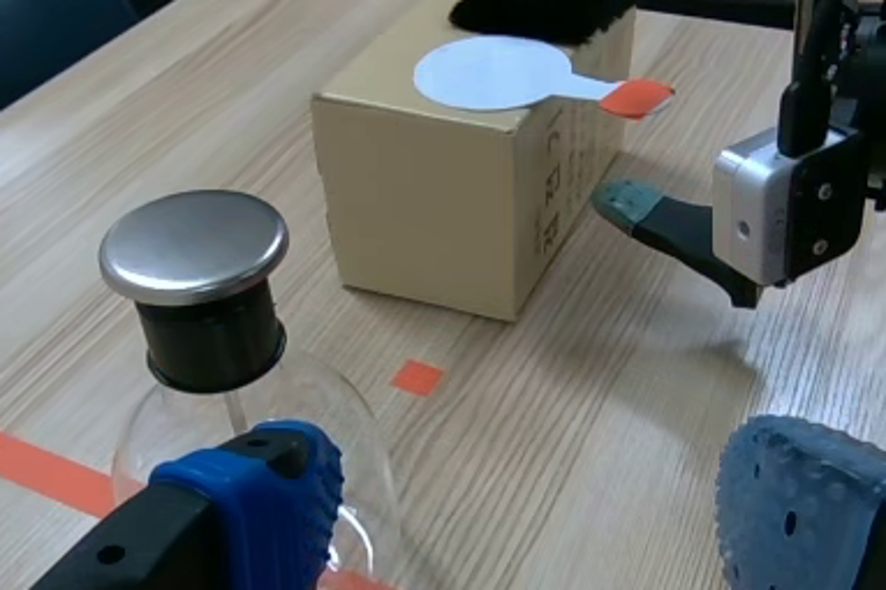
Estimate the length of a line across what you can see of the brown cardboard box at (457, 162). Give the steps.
Real size ≈ 12.9 cm
Edge pixels: (361, 56), (547, 262)
Apparent size = sqrt((547 - 361)^2 + (262 - 56)^2) = 278 px
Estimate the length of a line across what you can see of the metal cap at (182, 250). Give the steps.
Real size ≈ 4.8 cm
Edge pixels: (103, 270), (285, 225)
Apparent size = sqrt((285 - 103)^2 + (270 - 225)^2) = 187 px
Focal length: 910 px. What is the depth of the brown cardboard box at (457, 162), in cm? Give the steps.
Distance = focal length * real size / apparent size = 910 * 12.9 / 278 = 42.2 cm
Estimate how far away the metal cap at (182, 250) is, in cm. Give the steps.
Distance = focal length * real size / apparent size = 910 * 4.8 / 187 = 23.4 cm
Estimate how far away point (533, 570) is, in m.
0.346
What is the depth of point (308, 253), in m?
0.491
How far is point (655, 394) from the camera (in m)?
0.406
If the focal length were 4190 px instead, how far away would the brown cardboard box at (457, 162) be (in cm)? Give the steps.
Distance = focal length * real size / apparent size = 4190 * 12.9 / 278 = 194.4 cm
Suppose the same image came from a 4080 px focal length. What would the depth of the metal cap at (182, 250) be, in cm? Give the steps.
Distance = focal length * real size / apparent size = 4080 * 4.8 / 187 = 104.7 cm
